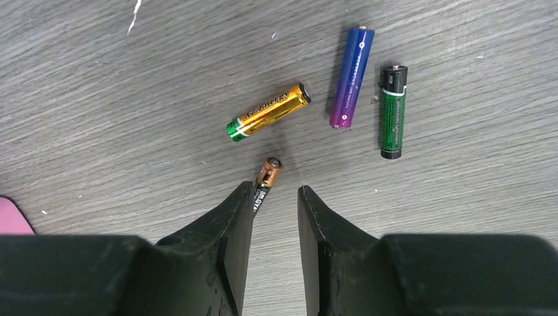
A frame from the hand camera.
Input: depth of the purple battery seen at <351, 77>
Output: 4.7 inches
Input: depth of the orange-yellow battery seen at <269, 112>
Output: 5.2 inches
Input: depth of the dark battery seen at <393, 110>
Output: 4.9 inches
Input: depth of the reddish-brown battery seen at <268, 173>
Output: 5.9 inches
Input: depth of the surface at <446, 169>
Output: 5.8 inches
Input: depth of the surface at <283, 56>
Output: 5.0 inches
